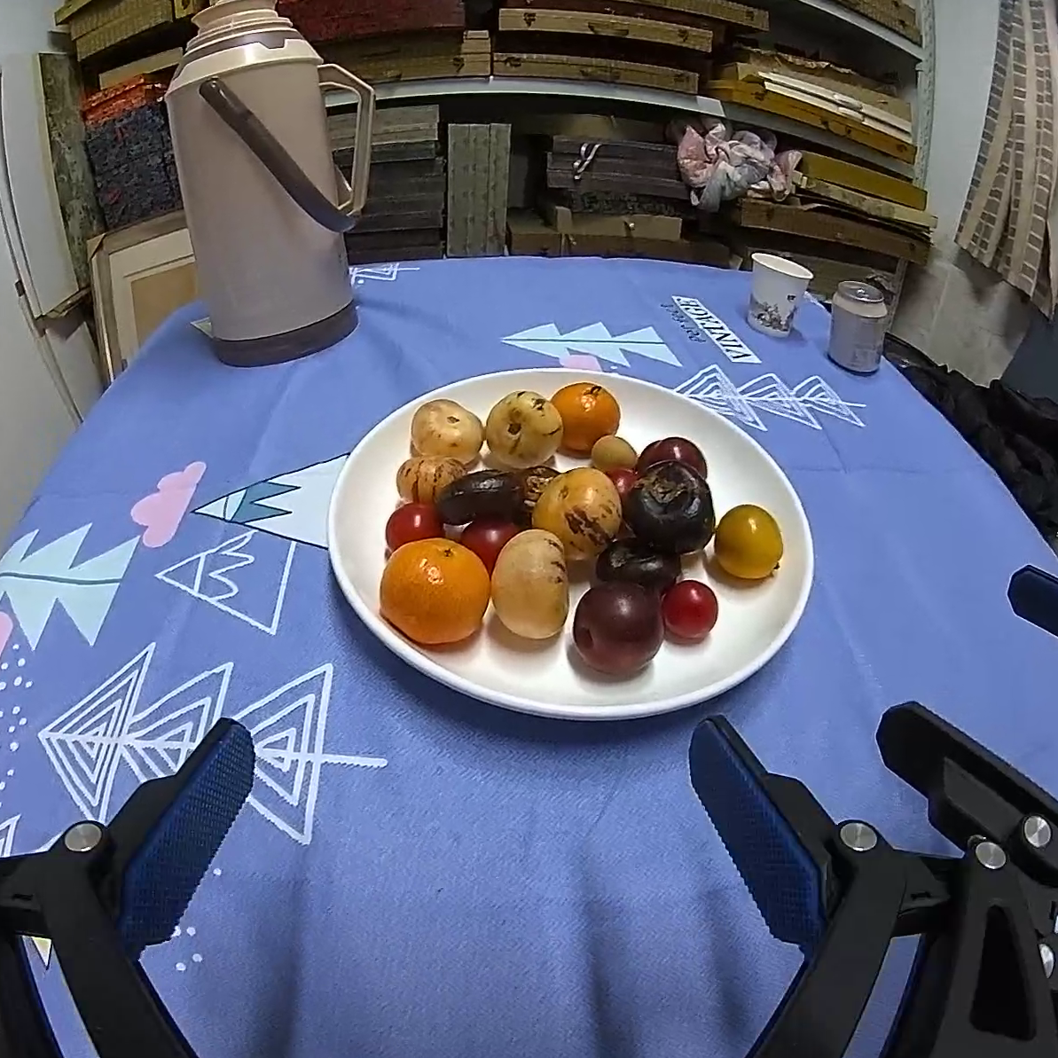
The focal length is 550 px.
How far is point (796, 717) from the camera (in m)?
0.221
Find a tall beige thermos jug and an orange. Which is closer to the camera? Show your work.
Tall beige thermos jug: pixel (271, 207), depth ≈ 37.5 cm
Orange: pixel (434, 591), depth ≈ 22.2 cm
Depths: 22.2 < 37.5
Answer: orange
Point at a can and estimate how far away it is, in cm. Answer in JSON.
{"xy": [858, 306], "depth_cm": 41.3}
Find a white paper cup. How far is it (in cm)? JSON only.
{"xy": [779, 282], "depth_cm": 46.5}
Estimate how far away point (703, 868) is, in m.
0.179
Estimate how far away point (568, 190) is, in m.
1.168
